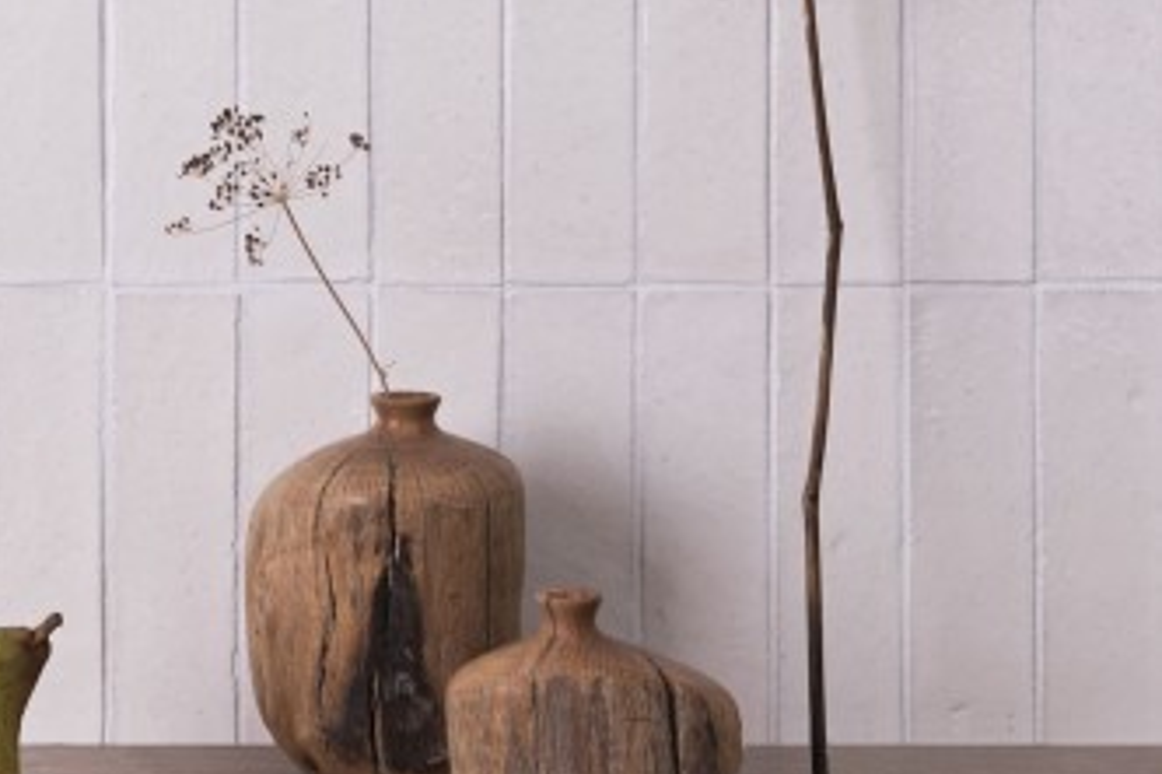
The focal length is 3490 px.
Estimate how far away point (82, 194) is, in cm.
150.9
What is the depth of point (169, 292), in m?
1.509
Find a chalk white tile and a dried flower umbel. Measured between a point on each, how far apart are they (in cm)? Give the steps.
Chalk white tile: pixel (971, 516), depth ≈ 150.3 cm
Dried flower umbel: pixel (271, 194), depth ≈ 149.0 cm
Offset in the image plane ≈ 33.1 cm
Depth offset = 150.3 - 149.0 = 1.3 cm
Total distance = sqrt(offset in the image plane^2 + depth offset^2) = sqrt(33.1^2 + 1.3^2) = 33.1 cm
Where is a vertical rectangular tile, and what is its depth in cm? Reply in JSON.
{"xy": [568, 57], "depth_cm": 150.5}
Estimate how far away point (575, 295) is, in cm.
150.6
